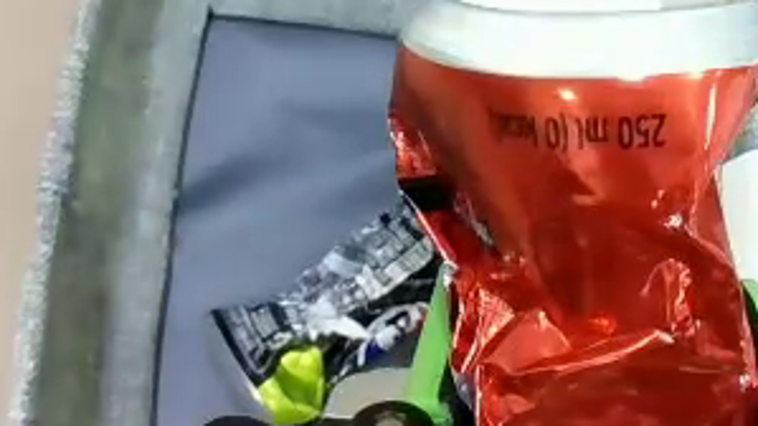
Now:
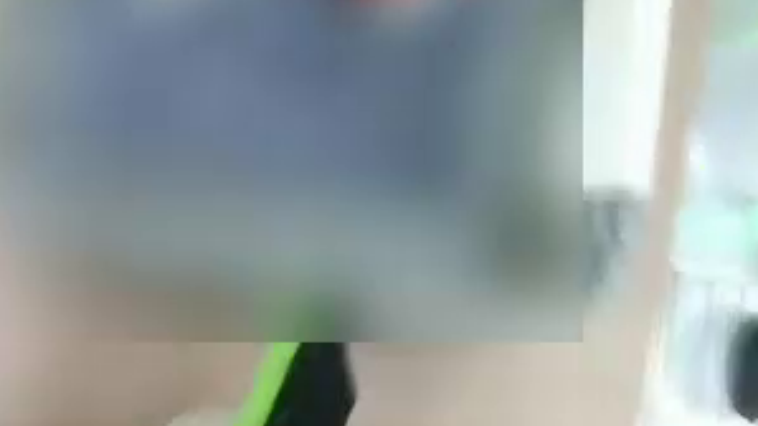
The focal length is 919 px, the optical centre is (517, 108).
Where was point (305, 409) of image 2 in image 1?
on the gripper
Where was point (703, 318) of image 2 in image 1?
out of view
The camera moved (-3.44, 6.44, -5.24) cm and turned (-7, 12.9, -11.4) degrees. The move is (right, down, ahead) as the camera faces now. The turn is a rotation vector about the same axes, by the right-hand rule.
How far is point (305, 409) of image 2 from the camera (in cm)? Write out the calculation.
In image 1: it moves with the camera, so can't triangulate
Estimated depth ≈ 12.3 cm
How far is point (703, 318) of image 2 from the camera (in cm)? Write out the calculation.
In image 1: out of view, so can't triangulate
Estimated depth ≈ 53.1 cm
